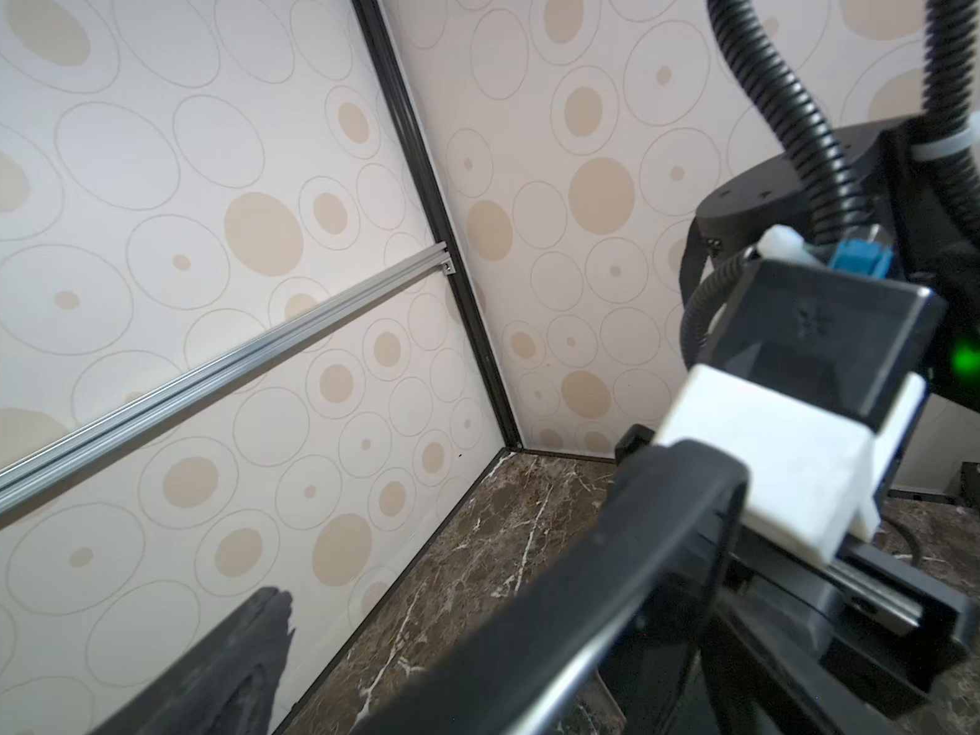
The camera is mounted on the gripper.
What translation of the gripper, in its own frame, lands the fingertips on the black phone case @ <547, 580> in metres? No need to be exact. Leave out the unit. Positive means right and up and forward. -> [0.01, 0.04, -0.03]
